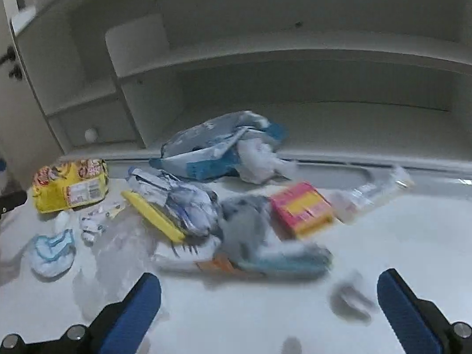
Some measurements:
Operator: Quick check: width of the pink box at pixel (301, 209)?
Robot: 4.5 cm
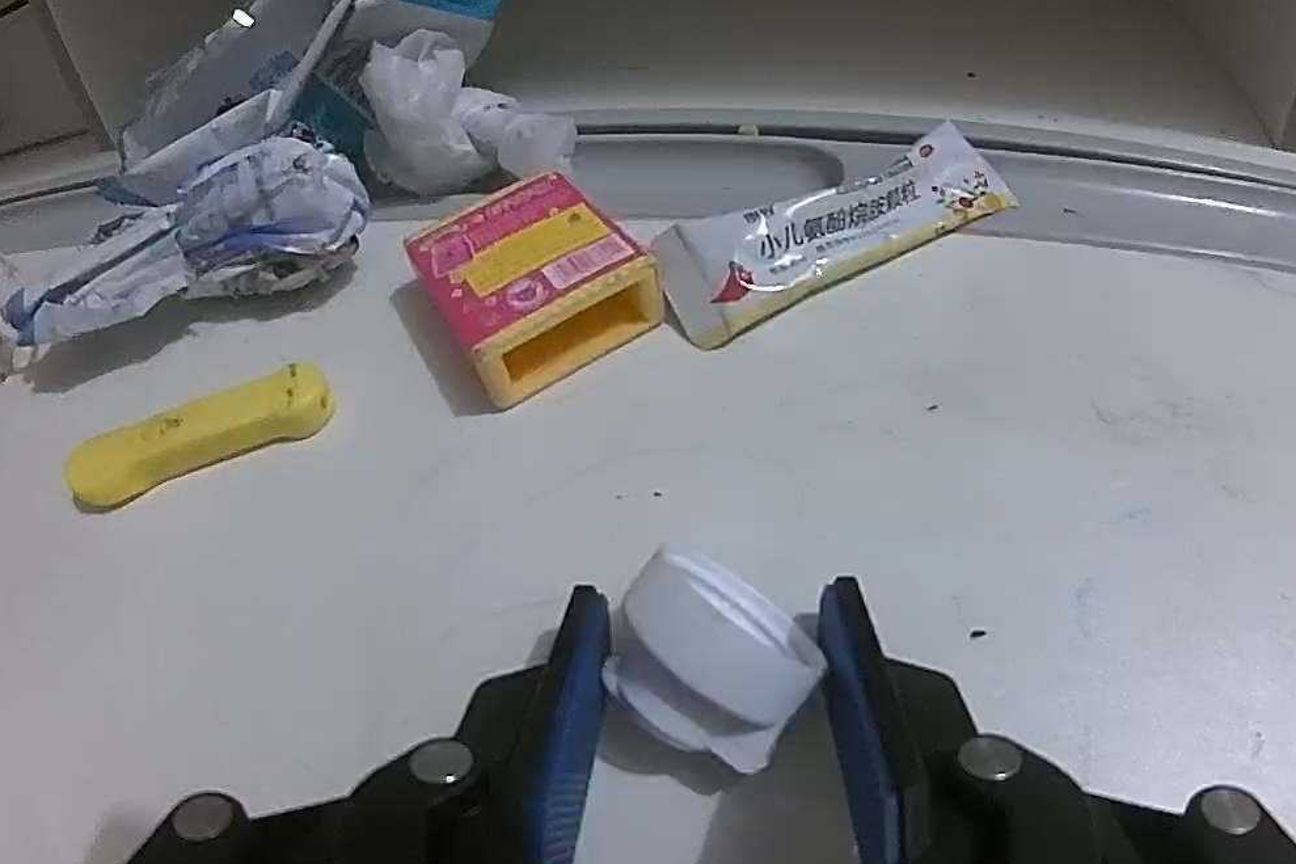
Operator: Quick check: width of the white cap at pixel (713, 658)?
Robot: 2.8 cm
